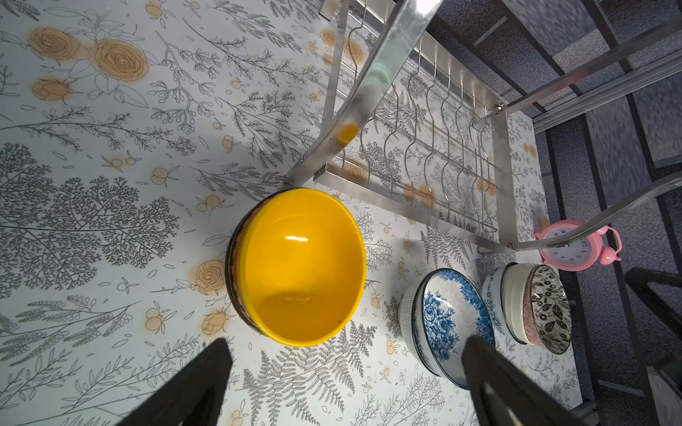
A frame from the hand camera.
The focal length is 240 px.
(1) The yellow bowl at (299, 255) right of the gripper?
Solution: No.
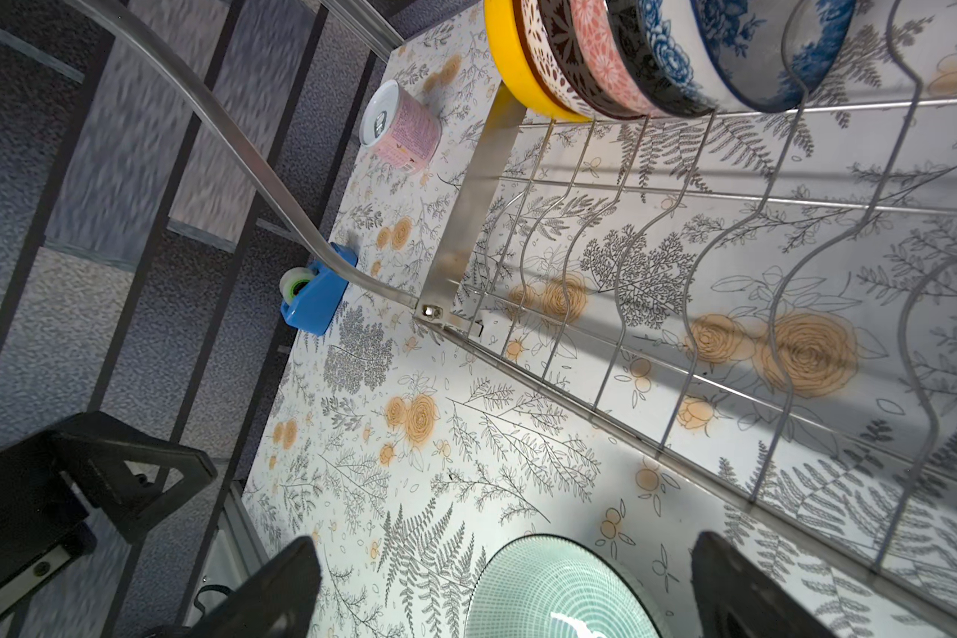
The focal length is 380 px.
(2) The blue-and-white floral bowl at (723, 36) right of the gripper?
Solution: Yes.
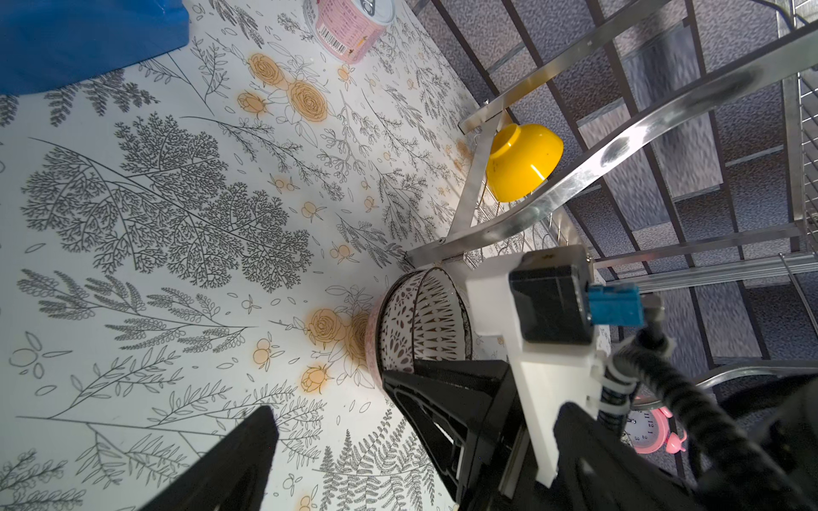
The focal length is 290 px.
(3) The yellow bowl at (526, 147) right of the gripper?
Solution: Yes.
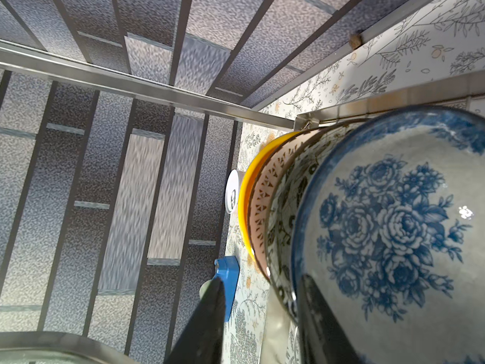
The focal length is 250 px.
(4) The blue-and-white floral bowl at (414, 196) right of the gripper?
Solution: Yes.
